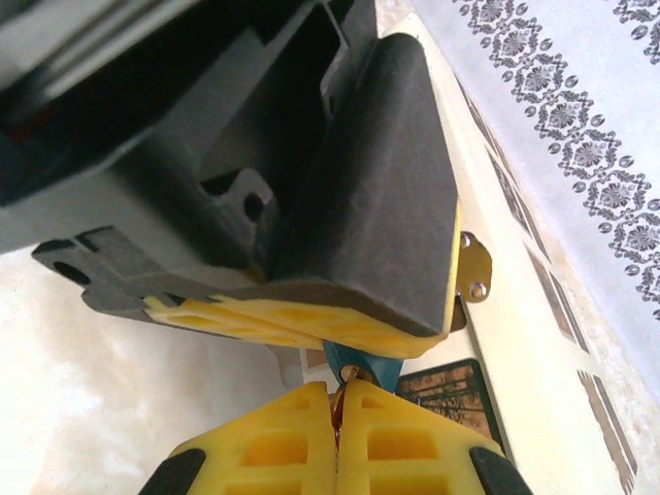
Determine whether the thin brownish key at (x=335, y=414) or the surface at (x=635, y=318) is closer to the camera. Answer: The thin brownish key at (x=335, y=414)
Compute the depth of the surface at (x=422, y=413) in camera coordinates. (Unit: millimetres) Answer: Around 75 millimetres
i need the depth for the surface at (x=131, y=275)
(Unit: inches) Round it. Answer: Around 2 inches
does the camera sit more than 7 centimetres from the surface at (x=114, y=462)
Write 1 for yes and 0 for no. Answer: 1
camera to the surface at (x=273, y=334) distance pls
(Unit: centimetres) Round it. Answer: Around 9 centimetres
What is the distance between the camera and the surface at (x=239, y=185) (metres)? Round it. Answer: Around 0.04 metres
